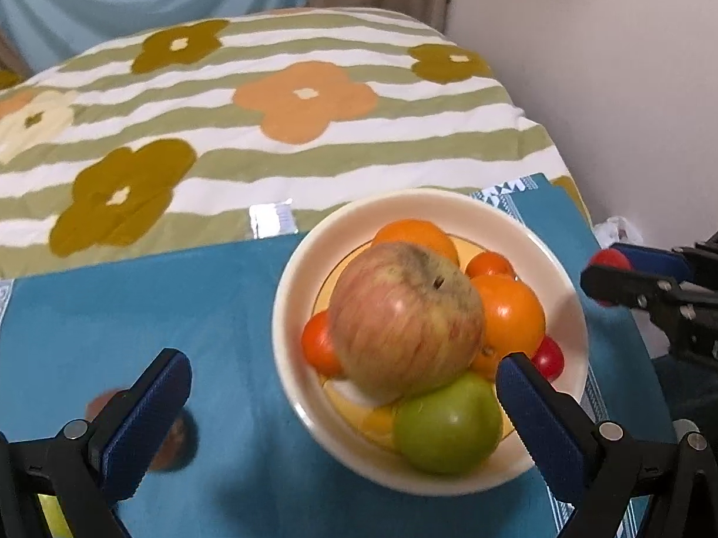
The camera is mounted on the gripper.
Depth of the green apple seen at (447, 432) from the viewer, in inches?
~5.8 inches
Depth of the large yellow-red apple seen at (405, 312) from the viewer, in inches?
~5.1 inches
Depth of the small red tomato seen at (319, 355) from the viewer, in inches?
~7.3 inches
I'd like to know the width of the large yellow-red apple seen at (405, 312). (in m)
~0.066 metres
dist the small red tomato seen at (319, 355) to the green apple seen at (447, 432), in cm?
~7.8 centimetres
